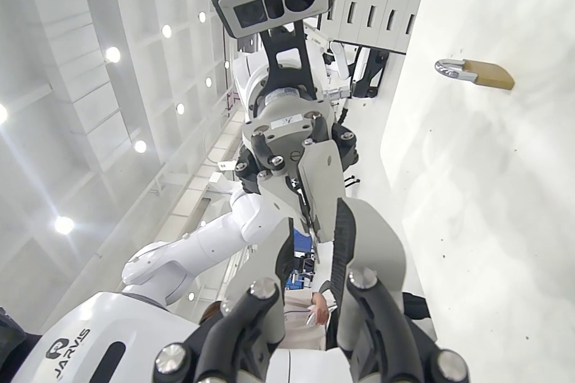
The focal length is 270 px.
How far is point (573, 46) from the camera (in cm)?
15.7
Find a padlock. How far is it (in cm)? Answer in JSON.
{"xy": [475, 74], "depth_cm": 22.1}
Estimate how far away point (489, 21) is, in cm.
25.2
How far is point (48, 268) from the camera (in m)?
3.060
